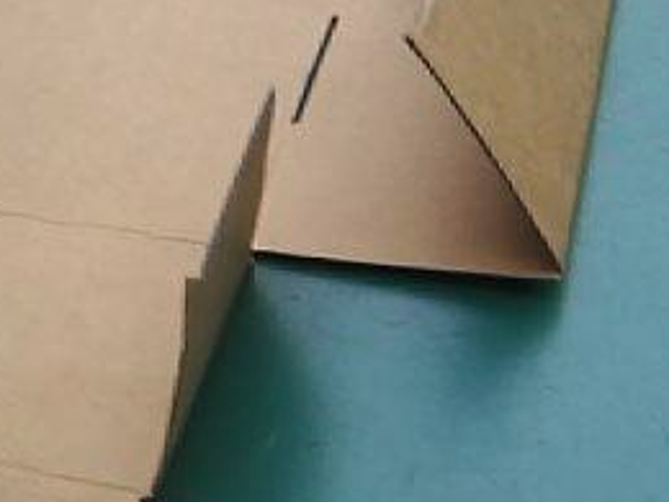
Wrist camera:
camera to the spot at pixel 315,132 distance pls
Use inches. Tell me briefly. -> Relative to the camera, the spot at pixel 315,132 sits at a depth of 17.7 inches.
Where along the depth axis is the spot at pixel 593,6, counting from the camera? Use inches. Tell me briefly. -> The estimated depth of the spot at pixel 593,6 from the camera is 17.9 inches.
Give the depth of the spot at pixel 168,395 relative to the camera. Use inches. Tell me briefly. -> The z-distance from the camera to the spot at pixel 168,395 is 15.1 inches.
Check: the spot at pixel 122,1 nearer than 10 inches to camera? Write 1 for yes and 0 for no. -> 0
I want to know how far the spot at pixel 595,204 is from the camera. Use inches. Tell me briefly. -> The spot at pixel 595,204 appears at a camera distance of 16.4 inches.
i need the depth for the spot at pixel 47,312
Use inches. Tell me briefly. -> Seen from the camera, the spot at pixel 47,312 lies at a depth of 16.0 inches.
